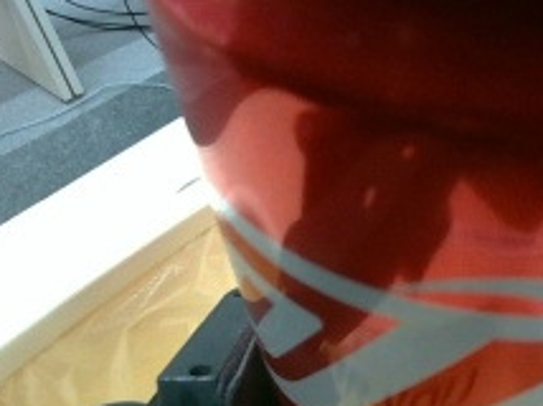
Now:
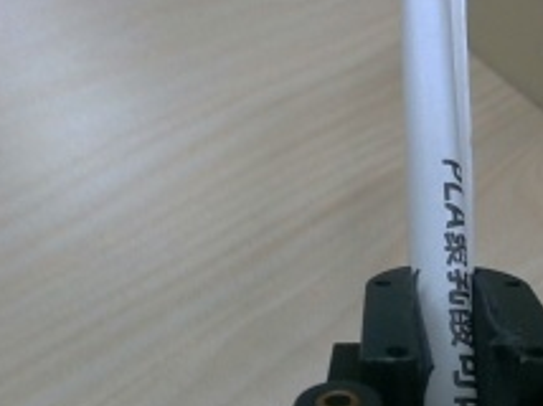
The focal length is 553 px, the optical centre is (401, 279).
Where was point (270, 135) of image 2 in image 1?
out of view
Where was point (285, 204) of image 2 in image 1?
out of view
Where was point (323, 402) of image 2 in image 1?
on the gripper
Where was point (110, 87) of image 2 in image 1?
out of view
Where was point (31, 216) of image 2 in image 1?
out of view
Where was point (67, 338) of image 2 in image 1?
out of view
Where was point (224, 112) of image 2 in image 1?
out of view
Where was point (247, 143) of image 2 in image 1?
out of view
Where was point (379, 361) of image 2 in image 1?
on the gripper
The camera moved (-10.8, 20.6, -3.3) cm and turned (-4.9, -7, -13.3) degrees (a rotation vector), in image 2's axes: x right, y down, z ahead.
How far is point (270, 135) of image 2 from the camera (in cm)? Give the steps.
In image 1: out of view, so can't triangulate
Estimated depth: about 22.6 cm
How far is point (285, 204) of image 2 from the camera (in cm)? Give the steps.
In image 1: out of view, so can't triangulate
Estimated depth: about 20.8 cm
